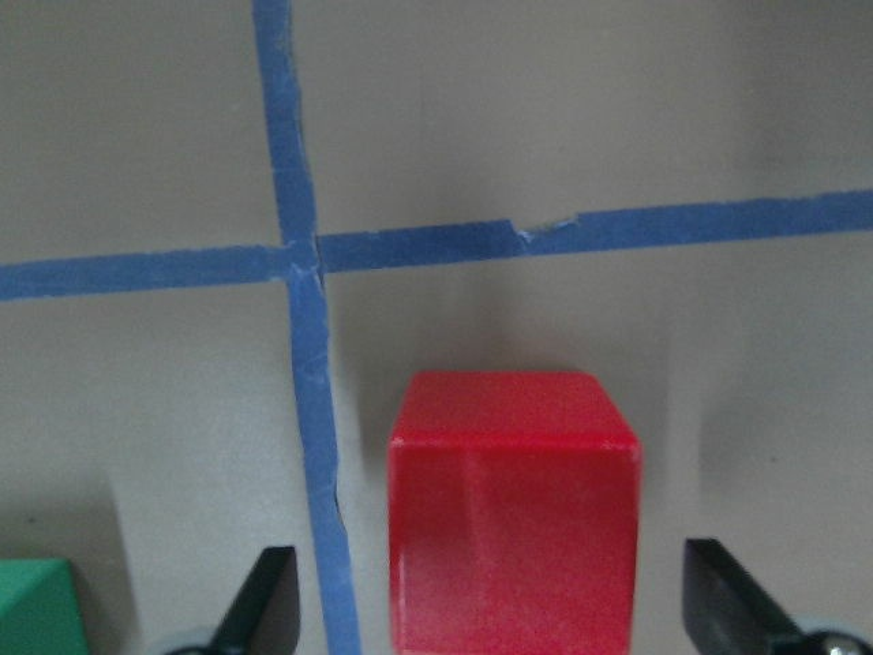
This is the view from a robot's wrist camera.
To reach the green cube, the hand has to go left.
To line up on the red block, the camera view shows the gripper should go up.
Laterally, the red block lies away from the gripper tips by 0.1 inches right.
The green cube lies ahead of the gripper tips, along the gripper axis, by 0.4 inches.
Per the wrist feed, pointing the jaws at the green cube needs a move down.
